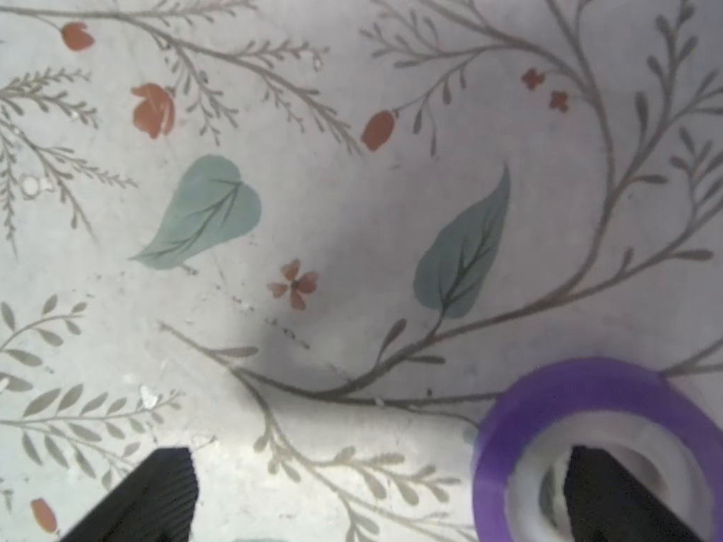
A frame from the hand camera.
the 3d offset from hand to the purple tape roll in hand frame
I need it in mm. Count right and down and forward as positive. [44, -13, 11]
